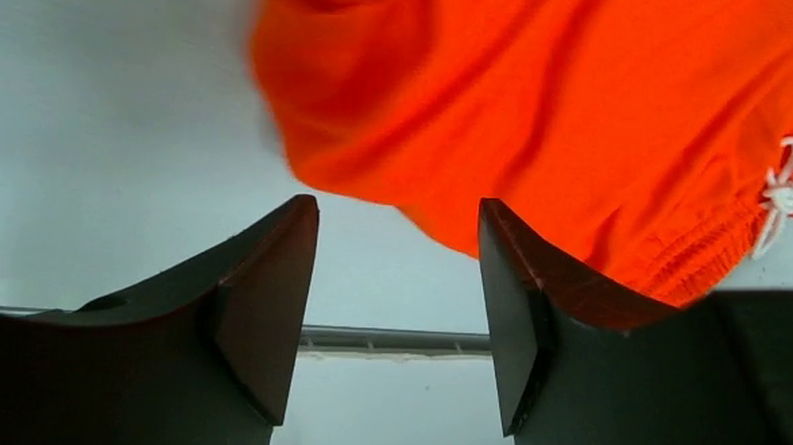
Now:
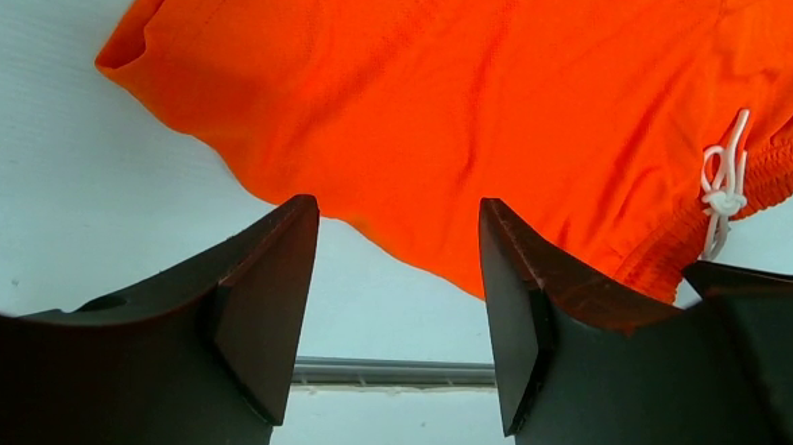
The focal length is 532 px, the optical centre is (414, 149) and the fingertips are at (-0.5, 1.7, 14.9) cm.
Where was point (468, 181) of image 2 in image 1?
[525, 169]
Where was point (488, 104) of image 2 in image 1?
[565, 87]
